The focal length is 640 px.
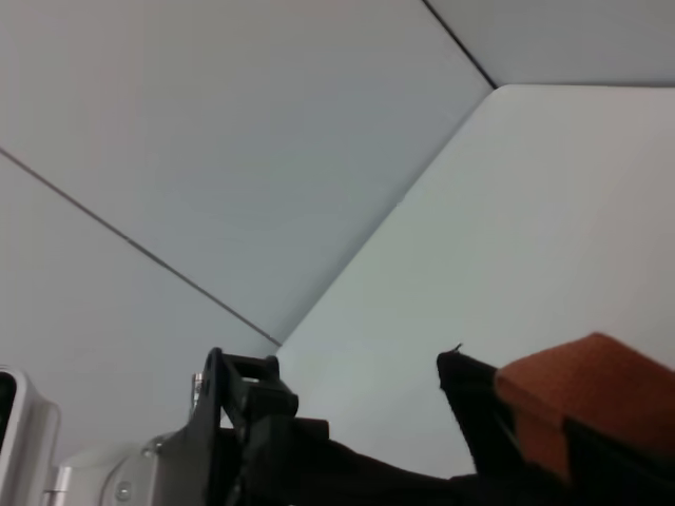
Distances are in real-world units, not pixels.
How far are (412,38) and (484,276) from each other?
323mm

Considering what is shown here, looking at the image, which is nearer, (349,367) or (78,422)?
(349,367)

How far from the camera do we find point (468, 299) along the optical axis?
56.0 cm

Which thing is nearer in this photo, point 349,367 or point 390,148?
point 349,367

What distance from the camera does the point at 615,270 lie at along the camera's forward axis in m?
0.466

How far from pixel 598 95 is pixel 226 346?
485mm

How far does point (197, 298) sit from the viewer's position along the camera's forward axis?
0.732 m

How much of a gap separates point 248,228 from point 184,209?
75mm

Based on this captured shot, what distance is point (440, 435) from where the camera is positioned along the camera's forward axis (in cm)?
48.8

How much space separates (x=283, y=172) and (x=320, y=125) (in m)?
0.067

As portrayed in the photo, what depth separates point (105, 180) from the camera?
66.0cm

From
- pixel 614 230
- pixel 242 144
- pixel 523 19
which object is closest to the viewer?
pixel 614 230

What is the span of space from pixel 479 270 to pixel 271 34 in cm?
33.5

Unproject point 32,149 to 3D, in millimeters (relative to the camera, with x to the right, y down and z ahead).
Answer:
(-304, -103, 627)

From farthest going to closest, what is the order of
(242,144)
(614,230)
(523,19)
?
(242,144)
(523,19)
(614,230)

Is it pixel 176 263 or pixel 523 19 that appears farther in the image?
pixel 176 263

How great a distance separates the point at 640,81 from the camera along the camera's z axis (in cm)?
57.6

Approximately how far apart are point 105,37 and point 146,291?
264 mm

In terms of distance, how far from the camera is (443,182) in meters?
0.717

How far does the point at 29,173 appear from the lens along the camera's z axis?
24.88 inches

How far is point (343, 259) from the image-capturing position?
0.777m

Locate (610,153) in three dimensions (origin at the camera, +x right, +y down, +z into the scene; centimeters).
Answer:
(22.6, -8.6, 54.8)

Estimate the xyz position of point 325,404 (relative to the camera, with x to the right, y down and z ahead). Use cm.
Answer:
(-1.9, 14.5, 61.8)
